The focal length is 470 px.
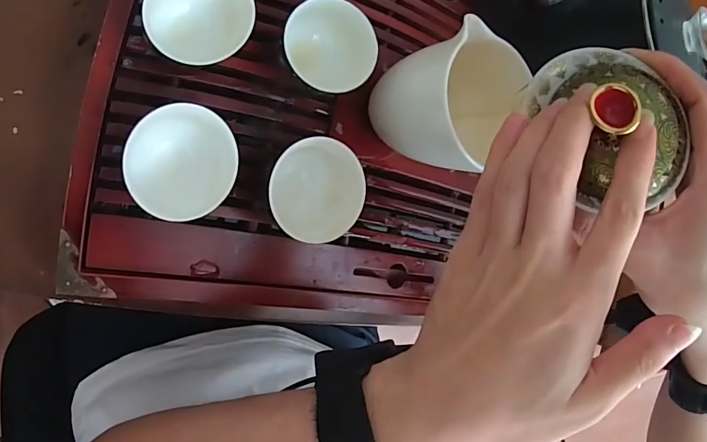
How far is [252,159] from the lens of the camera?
0.849ft

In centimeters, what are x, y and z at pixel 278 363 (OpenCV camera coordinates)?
(-6.3, 11.8, 37.2)

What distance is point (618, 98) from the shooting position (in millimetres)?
173

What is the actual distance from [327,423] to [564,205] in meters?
0.133

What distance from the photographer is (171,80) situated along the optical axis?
231 millimetres

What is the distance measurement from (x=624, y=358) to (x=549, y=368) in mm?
32

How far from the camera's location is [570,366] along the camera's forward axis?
0.515 feet

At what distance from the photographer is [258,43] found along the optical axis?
25.0cm

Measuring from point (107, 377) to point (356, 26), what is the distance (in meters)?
0.322

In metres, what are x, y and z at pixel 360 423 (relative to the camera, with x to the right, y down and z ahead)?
(0.003, 0.083, 0.178)

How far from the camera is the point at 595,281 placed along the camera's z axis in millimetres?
161

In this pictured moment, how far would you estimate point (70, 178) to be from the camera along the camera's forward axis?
205 millimetres

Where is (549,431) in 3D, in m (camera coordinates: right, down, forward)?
(0.080, 0.081, 0.160)

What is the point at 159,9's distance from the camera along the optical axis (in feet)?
0.670

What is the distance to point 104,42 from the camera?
20.4 cm
